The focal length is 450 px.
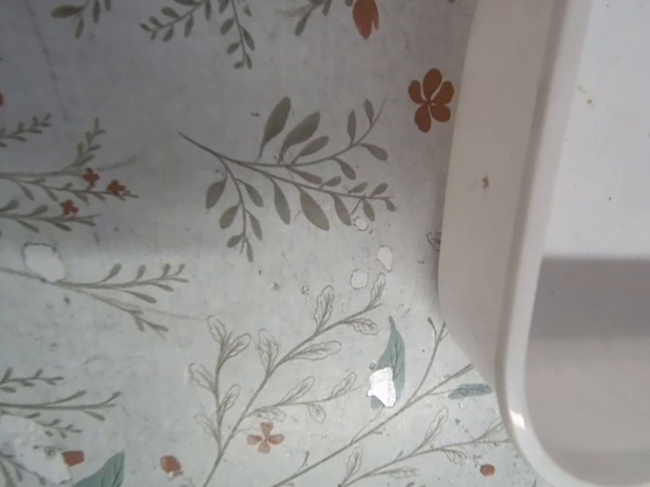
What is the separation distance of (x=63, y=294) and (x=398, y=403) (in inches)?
4.60

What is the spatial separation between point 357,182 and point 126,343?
0.285 feet

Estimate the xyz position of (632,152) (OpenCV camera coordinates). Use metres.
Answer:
(0.112, -0.031, 0.156)

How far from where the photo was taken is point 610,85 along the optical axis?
0.150 m

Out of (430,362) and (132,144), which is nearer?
(132,144)

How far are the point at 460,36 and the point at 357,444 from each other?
0.461 ft

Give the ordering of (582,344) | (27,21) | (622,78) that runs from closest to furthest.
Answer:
(27,21), (622,78), (582,344)

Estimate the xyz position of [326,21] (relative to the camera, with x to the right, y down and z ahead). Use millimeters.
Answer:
(1, -60, 139)

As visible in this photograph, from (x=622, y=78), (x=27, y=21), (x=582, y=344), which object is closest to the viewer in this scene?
(x=27, y=21)

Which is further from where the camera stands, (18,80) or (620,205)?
(620,205)

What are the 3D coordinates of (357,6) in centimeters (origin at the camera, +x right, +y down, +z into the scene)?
(1.0, -6.5, 13.9)

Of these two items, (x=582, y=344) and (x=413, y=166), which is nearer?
(x=413, y=166)

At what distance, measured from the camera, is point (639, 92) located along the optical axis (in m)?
0.151

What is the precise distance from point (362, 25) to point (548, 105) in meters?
0.073

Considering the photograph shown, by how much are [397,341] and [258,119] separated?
0.280ft

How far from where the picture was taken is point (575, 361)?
0.570 feet

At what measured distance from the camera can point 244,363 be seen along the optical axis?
15.6 centimetres

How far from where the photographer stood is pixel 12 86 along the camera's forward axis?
13.0cm

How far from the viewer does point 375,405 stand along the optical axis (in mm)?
169

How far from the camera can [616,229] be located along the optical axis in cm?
16.2

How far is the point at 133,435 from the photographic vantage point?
15.5 cm

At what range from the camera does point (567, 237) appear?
160 millimetres

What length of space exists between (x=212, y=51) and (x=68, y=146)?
0.046m
